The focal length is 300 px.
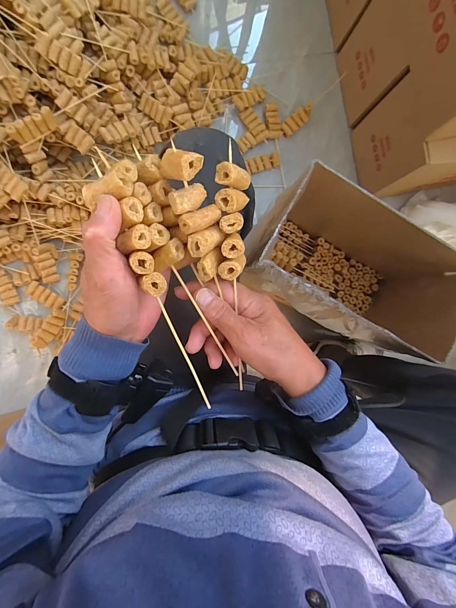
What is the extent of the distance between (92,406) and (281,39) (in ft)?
3.167

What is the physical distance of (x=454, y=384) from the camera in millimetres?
454

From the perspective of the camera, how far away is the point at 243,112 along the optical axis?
0.777 m

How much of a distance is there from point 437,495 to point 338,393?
260 mm

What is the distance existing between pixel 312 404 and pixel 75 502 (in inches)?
9.74

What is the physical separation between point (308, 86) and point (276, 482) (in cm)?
94.1

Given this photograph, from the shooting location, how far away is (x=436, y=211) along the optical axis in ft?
2.545

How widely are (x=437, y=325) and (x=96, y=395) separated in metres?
0.671

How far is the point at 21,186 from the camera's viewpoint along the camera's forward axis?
0.609 meters

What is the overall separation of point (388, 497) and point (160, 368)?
255 millimetres

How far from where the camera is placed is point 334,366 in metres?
0.291

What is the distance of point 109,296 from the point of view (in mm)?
232

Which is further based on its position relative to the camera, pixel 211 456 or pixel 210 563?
pixel 211 456

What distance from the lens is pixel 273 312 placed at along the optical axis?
282 mm

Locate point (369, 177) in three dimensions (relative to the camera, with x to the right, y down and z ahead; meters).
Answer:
(0.377, -0.337, 0.796)

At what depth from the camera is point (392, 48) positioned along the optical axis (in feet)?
2.071

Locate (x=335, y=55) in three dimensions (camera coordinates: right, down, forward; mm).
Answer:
(292, -673, 812)

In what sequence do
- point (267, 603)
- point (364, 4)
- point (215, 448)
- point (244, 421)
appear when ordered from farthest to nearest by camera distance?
point (364, 4), point (244, 421), point (215, 448), point (267, 603)

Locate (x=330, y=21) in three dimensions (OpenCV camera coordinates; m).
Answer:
(0.276, -0.758, 0.802)

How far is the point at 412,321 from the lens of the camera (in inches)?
27.64

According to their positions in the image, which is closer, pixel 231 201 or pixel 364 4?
pixel 231 201

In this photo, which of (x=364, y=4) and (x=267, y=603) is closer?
(x=267, y=603)

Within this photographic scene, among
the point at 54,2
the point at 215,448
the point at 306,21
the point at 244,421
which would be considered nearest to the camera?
the point at 215,448
